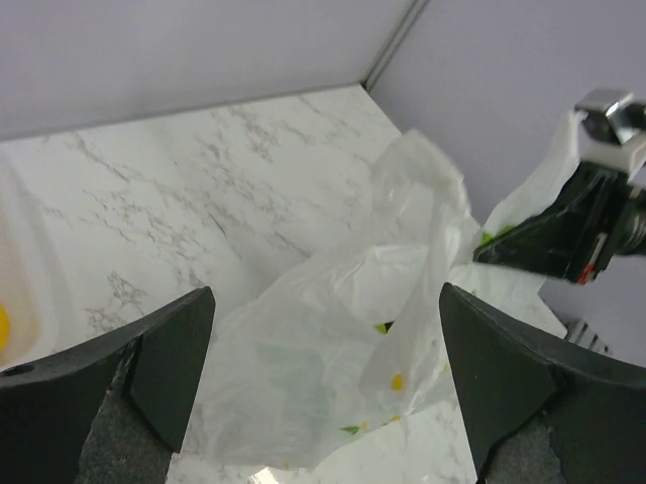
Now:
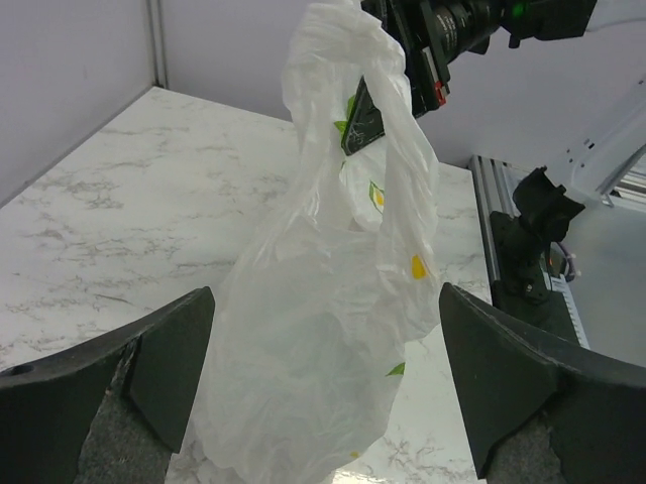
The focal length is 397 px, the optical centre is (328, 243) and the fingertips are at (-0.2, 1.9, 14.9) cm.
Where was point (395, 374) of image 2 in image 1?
[346, 431]
